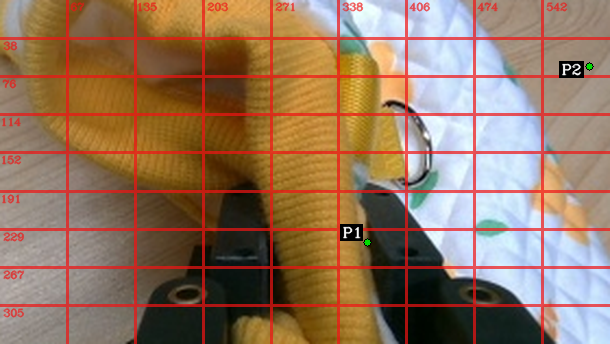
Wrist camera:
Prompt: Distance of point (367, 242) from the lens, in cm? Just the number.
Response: 8.5

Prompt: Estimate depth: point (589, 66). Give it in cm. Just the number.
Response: 21.5

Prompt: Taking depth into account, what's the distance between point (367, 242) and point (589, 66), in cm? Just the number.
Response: 17.9

